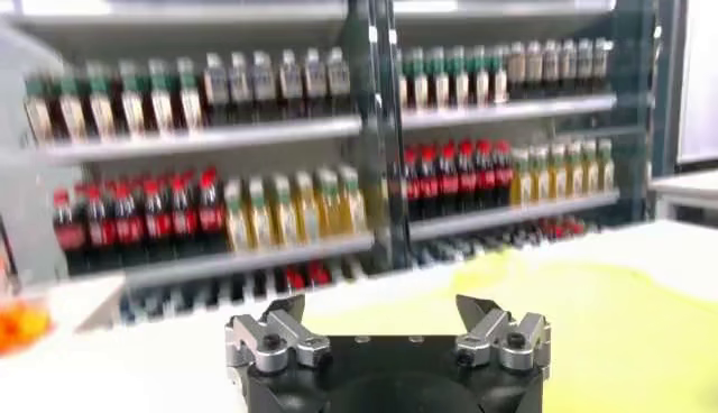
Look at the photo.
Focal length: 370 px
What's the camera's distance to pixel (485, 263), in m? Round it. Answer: 0.54
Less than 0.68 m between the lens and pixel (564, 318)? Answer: Yes.
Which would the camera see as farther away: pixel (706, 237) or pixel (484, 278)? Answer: pixel (706, 237)
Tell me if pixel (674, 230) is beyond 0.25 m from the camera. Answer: Yes.
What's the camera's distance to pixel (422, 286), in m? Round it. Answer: 0.48
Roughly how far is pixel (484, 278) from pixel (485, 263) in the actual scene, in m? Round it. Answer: 0.05
